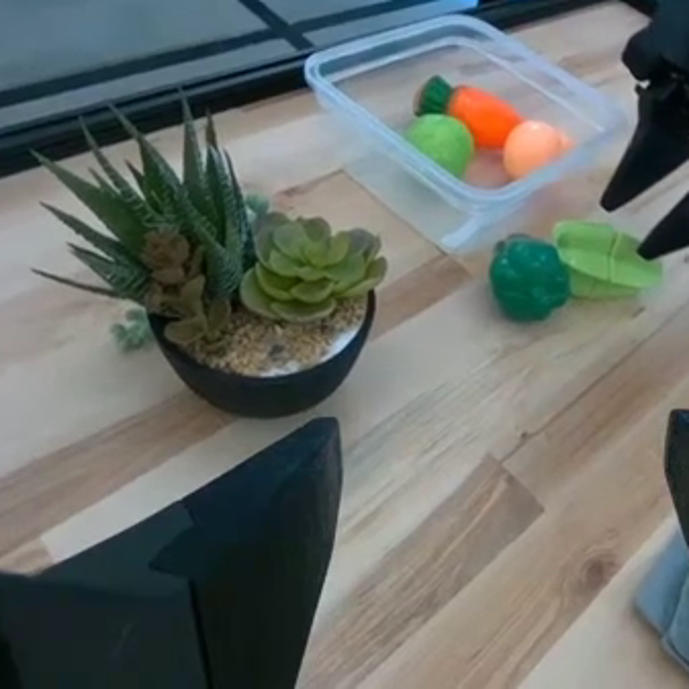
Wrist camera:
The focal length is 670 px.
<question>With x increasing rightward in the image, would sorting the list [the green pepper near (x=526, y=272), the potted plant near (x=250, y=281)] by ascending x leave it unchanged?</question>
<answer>no</answer>
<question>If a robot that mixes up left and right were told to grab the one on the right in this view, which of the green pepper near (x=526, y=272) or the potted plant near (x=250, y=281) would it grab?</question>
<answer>the potted plant</answer>
